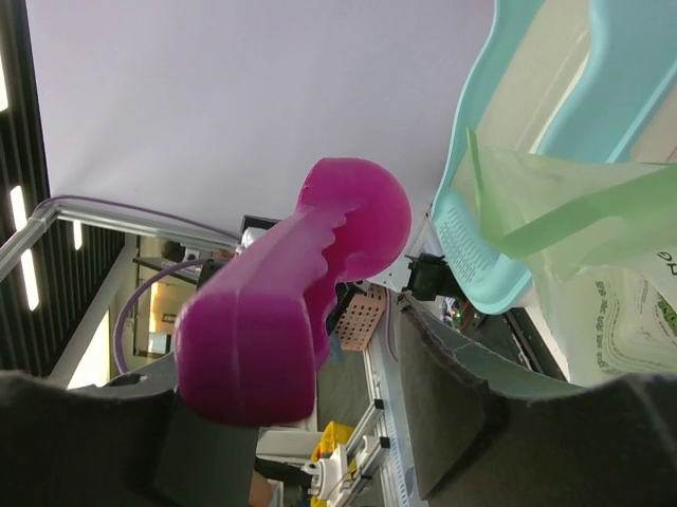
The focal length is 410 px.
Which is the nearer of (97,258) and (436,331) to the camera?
(436,331)

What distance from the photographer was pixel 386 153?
980 millimetres

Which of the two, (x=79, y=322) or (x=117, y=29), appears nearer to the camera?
(x=117, y=29)

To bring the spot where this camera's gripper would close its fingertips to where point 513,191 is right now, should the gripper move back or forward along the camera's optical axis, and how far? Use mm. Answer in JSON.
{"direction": "forward", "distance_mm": 140}

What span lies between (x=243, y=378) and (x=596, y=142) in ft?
1.641

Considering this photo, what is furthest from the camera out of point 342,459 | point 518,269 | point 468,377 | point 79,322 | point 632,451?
point 79,322

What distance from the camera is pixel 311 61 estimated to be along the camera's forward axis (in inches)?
33.16

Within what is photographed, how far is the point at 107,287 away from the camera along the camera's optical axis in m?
4.885

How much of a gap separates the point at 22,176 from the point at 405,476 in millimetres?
3282

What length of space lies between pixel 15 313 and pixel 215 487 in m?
4.044

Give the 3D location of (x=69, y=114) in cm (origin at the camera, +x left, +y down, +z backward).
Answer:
(57.5, -30.0, -87.3)

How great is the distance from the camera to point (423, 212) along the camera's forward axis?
1.093 metres

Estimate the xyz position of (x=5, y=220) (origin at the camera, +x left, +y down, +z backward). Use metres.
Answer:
(2.287, -0.239, -2.809)

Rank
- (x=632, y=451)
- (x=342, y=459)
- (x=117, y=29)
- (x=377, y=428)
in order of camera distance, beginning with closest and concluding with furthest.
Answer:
1. (x=632, y=451)
2. (x=117, y=29)
3. (x=377, y=428)
4. (x=342, y=459)

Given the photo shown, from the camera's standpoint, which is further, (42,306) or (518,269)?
(42,306)

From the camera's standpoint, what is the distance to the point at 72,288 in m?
4.143

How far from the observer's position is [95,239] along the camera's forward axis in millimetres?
4427

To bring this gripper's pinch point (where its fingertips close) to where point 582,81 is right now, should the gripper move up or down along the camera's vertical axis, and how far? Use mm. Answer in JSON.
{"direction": "up", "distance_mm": 196}

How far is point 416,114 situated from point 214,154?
47.1 centimetres

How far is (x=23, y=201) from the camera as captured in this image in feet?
9.707

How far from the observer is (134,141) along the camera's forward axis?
0.920 m

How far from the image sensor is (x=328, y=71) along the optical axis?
856mm

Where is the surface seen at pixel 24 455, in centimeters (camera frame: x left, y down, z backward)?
(2.7, 1.7, -3.5)

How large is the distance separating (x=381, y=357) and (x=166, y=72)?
0.892 m

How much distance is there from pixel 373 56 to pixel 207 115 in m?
0.376

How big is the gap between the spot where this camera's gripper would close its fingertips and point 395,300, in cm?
103.6

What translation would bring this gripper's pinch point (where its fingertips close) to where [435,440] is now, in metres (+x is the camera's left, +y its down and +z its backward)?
(-0.023, 0.024, 0.060)
